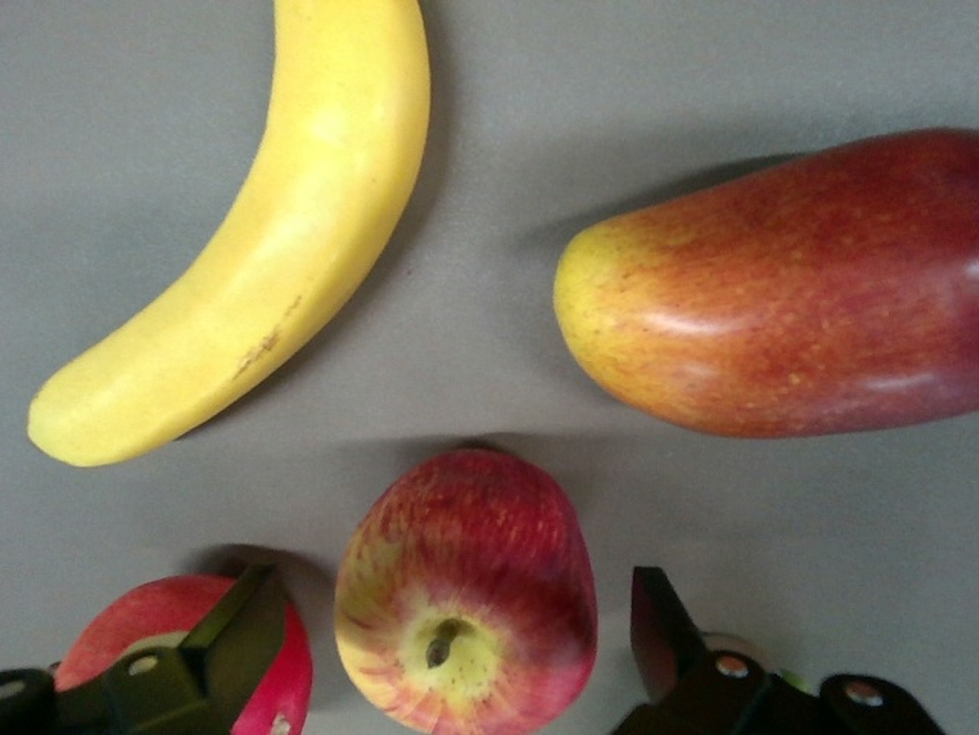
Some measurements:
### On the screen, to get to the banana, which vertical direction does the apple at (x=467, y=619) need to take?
Up

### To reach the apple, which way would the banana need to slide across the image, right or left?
Right

